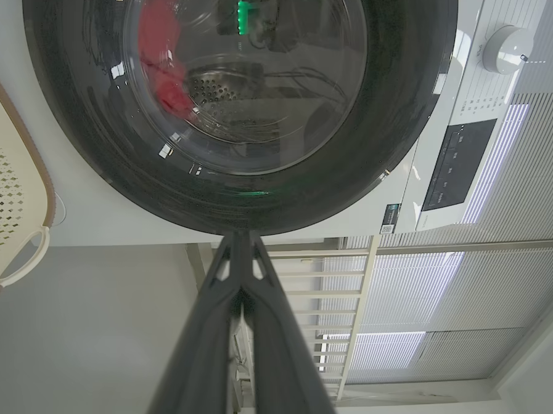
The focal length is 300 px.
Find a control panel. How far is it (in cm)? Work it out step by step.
Position in the image: (454, 162)
Edges: (439, 208), (472, 122)
Size in pixels = sqrt((472 - 439)^2 + (208 - 122)^2) = 92 px
Actual size ≈ 14.9 cm
Distance from the camera = focal length * actual size / size in pixels = 300 * 14.9 / 92 = 48.6 cm
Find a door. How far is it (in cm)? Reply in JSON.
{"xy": [410, 95], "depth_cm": 34.9}
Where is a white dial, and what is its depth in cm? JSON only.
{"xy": [503, 48], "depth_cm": 36.1}
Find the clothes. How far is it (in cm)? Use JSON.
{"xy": [160, 33], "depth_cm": 39.8}
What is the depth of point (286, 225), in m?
0.46
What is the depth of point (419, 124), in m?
0.36
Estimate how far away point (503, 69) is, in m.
0.38
